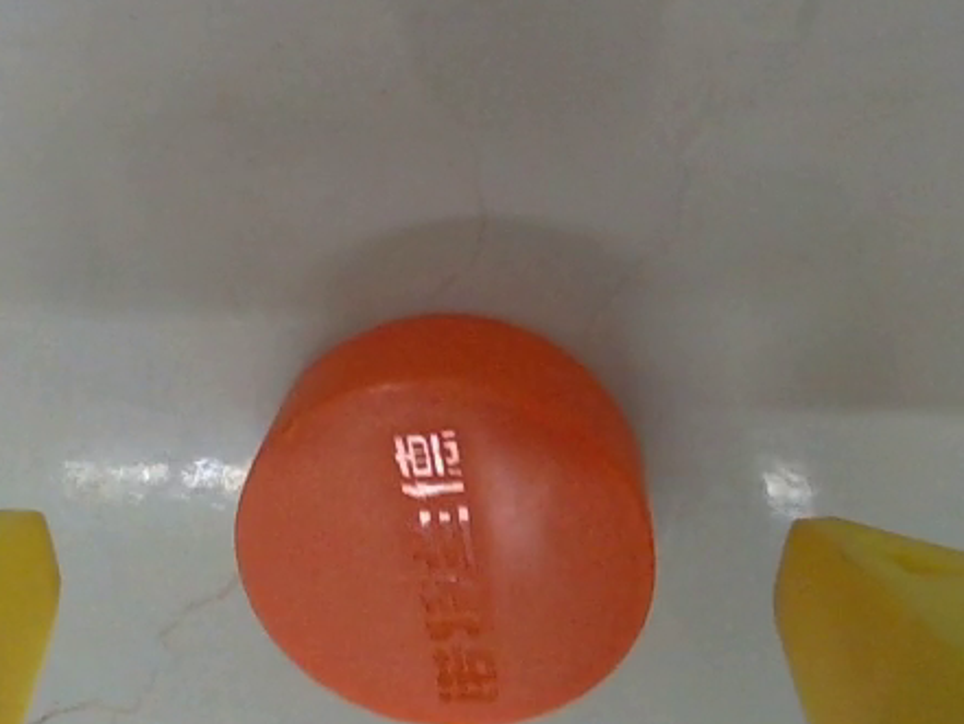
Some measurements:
How far must the jaws travel forward to reach the level of the orange lid @ (444, 528)? About 0.6 cm.
What side-to-side motion aligns the claw with the orange lid @ (444, 528)? About 0.3 cm right, I think.
